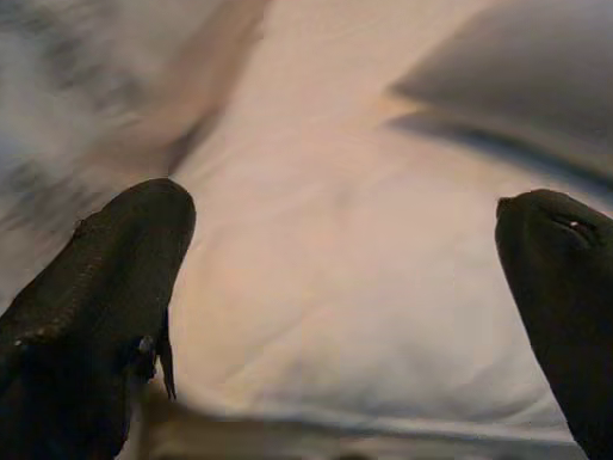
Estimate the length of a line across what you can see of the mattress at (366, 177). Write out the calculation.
Actual size: about 38.9 cm
Endpoints: (184, 168), (612, 191)
Size in the image = sqrt((612 - 184)^2 + (191 - 168)^2) = 429 px
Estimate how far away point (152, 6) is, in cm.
56.3
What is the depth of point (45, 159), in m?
0.338
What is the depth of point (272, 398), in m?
0.323
